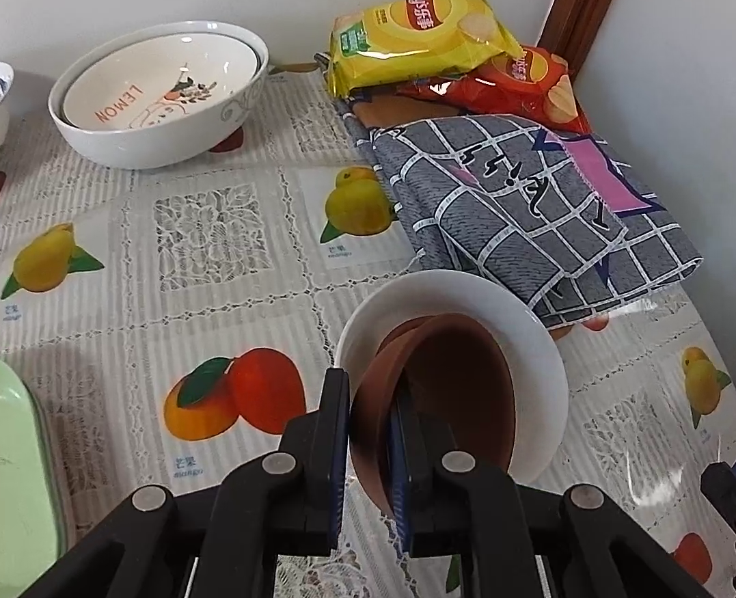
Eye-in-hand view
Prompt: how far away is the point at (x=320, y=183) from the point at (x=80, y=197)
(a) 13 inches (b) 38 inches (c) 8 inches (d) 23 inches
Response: c

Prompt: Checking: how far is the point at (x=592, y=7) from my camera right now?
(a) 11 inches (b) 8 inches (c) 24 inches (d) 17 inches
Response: d

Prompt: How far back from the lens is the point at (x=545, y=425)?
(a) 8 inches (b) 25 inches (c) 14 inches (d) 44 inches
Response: a

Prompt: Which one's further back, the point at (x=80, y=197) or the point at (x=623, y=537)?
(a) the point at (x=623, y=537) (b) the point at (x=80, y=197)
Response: b

